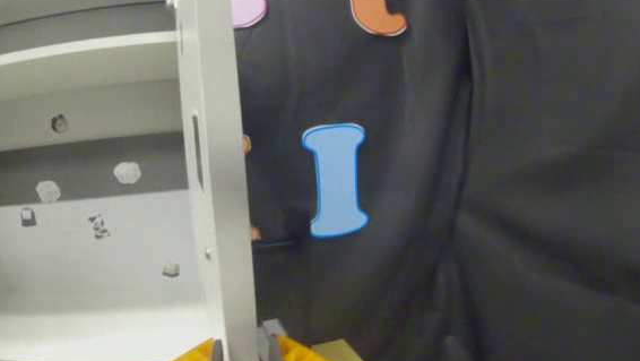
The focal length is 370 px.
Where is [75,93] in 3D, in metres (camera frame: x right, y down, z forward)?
(-0.440, -0.192, 0.538)

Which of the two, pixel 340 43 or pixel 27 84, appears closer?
pixel 27 84

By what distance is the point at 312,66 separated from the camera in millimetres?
866

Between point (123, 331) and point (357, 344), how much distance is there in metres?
0.812

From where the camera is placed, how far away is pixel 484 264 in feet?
3.231

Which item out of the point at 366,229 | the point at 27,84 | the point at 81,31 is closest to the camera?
the point at 27,84

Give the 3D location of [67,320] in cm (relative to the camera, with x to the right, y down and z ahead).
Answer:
(-42.4, 28.2, 47.0)

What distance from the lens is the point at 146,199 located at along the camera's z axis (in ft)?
2.057

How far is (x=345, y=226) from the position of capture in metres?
0.958

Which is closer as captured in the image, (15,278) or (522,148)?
(15,278)

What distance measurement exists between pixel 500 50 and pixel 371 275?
824mm

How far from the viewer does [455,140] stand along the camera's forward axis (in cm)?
102.1

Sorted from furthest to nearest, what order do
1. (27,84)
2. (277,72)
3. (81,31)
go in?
(277,72) > (81,31) > (27,84)

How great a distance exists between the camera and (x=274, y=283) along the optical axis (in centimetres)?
92.9

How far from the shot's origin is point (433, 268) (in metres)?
1.112

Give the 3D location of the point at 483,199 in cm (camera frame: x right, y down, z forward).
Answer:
(48.6, 5.8, 99.1)

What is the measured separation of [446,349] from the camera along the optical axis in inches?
45.03

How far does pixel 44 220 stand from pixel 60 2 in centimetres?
47.1

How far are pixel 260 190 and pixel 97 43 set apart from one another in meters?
0.601

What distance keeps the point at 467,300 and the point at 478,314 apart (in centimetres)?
7.6

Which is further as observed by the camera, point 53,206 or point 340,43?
point 340,43

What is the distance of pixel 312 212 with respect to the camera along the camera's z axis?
3.026 feet

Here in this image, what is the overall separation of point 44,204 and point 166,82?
36.3 centimetres
